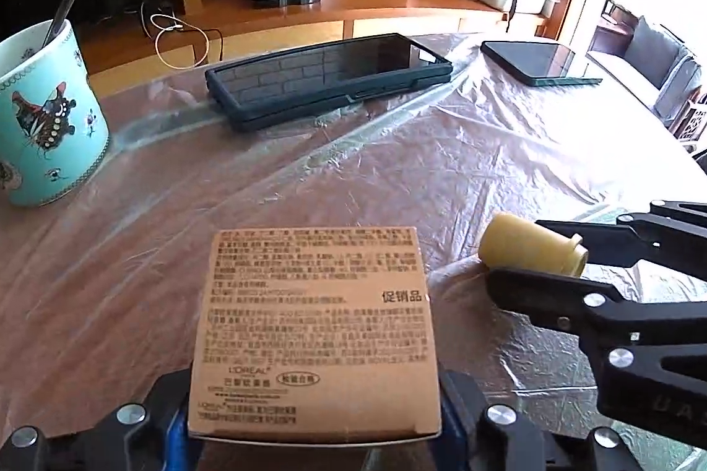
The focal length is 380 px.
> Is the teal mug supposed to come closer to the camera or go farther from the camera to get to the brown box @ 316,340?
Closer
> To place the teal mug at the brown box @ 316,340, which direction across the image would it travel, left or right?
Right
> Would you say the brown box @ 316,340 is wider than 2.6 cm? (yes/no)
Yes
